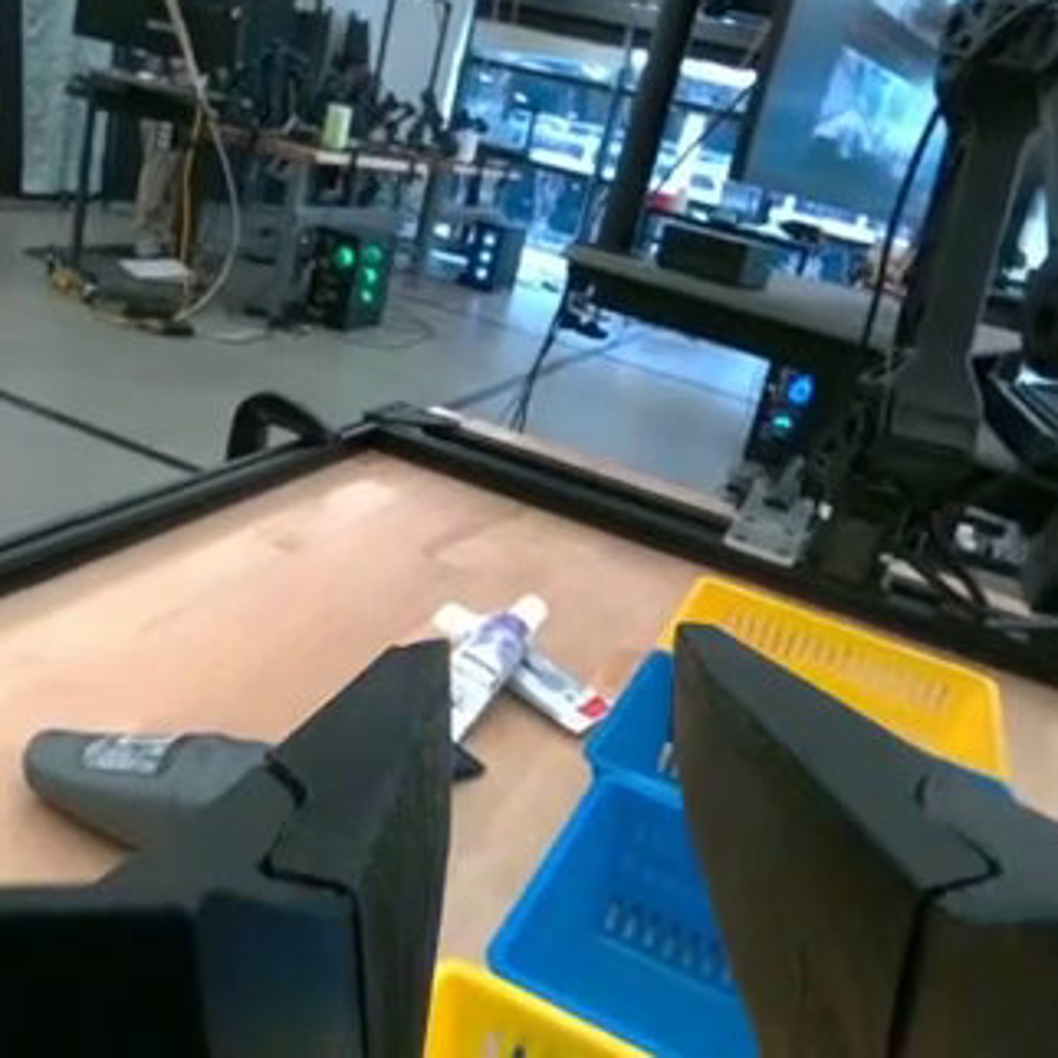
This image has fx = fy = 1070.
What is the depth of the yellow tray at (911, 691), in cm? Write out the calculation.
Actual size ≈ 15.8 cm
Opposite edges: (686, 607), (1001, 731)
Size in pixels = √((1001 − 686)² + (731 − 607)²) = 339 px
Depth = focal length × actual size ÷ size in pixels = 1070 × 15.8 ÷ 339 = 49.9 cm
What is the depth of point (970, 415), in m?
0.677
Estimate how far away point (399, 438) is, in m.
0.845
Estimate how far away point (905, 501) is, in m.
0.725
